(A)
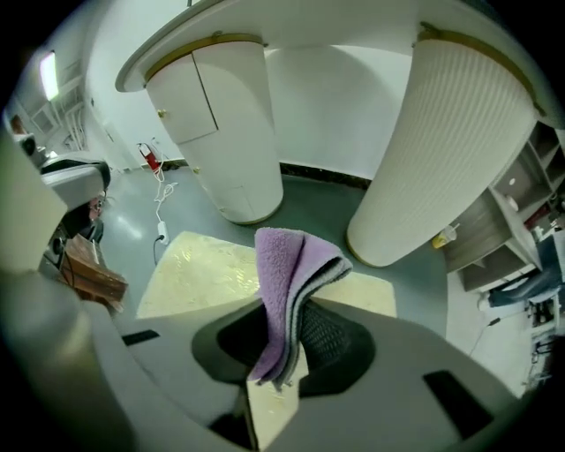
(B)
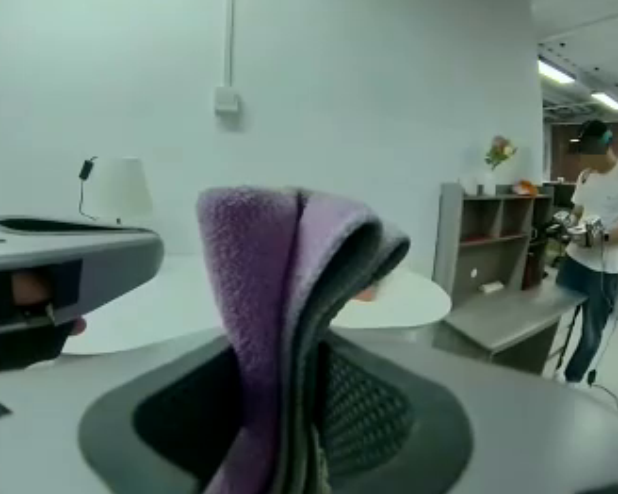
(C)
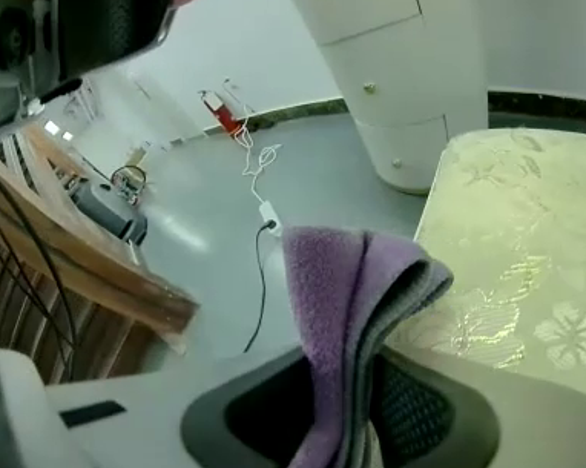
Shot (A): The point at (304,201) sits 76.8 cm from the camera.
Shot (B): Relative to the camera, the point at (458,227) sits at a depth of 126.7 cm.
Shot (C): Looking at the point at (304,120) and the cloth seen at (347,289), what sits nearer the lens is the cloth seen at (347,289).
